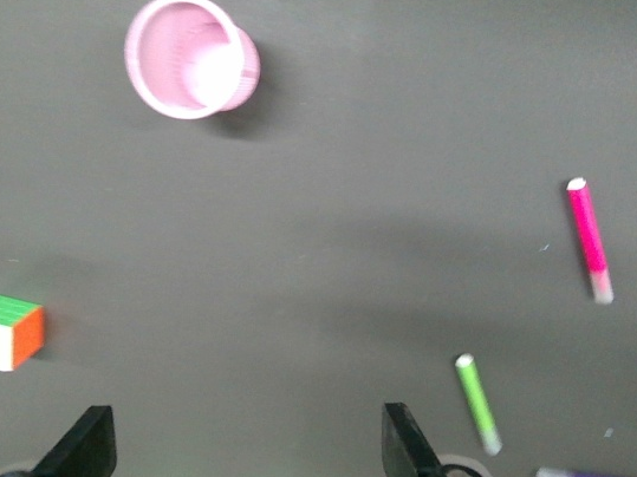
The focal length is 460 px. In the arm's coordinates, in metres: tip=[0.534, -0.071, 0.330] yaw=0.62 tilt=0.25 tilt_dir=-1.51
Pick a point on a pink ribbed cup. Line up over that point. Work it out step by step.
Pink ribbed cup: pixel (190, 54)
Where the gripper would land: (311, 227)
Offset right in the image ≈ -0.115 m
Offset up in the image ≈ 0.169 m
Image right, in the arm's axes = (cos(yaw), sin(yaw)) = (cos(0.62), sin(0.62)) = (0.814, 0.581)
Image up, in the arm's axes = (-sin(yaw), cos(yaw)) = (-0.581, 0.814)
Move = offset right × image right + offset up × image up = -0.115 × (0.814, 0.581) + 0.169 × (-0.581, 0.814) = (-0.192, 0.071) m
Goal = tip + move = (0.534, -0.071) + (-0.192, 0.071) = (0.342, 0.000) m
Distance to move = √((-0.192)² + 0.071²) = 0.205 m
Lined up before moving (within 0.02 m)? 0.205 ≥ 0.02, so no
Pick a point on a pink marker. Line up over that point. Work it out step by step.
Pink marker: pixel (590, 239)
Where the gripper would land: (311, 227)
Offset right in the image ≈ 0.270 m
Offset up in the image ≈ -0.006 m
Image right, in the arm's axes = (cos(yaw), sin(yaw)) = (cos(0.62), sin(0.62)) = (0.814, 0.581)
Image up, in the arm's axes = (-sin(yaw), cos(yaw)) = (-0.581, 0.814)
Move = offset right × image right + offset up × image up = 0.270 × (0.814, 0.581) + (-0.006) × (-0.581, 0.814) = (0.223, 0.152) m
Goal = tip + move = (0.534, -0.071) + (0.223, 0.152) = (0.757, 0.081) m
Distance to move = √(0.223² + 0.152²) = 0.270 m
Lined up before moving (within 0.02 m)? 0.270 ≥ 0.02, so no
